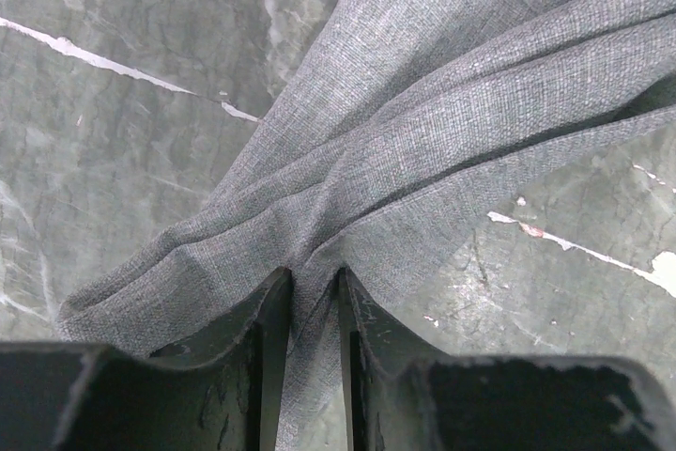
**Tell me the along-axis distance from the gripper's tips to the cloth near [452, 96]. Use a full sentence.**
In the gripper's forward direction, the gap from the tips to the cloth measures 2.5 centimeters.

**to reach the cloth do the jaws go right?**
yes

